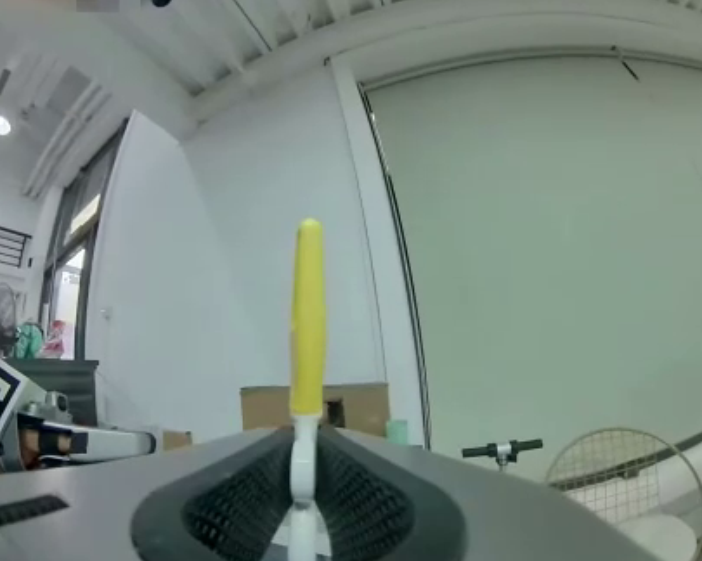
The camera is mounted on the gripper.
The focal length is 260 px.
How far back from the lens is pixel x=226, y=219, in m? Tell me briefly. Somewhere near 1.28m.
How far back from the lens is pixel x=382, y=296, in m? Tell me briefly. Somewhere near 0.93m.
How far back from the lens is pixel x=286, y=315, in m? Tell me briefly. Somewhere near 1.04m.
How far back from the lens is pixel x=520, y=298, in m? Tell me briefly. Somewhere near 1.03m.
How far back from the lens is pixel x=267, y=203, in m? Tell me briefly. Somewhere near 1.23m.
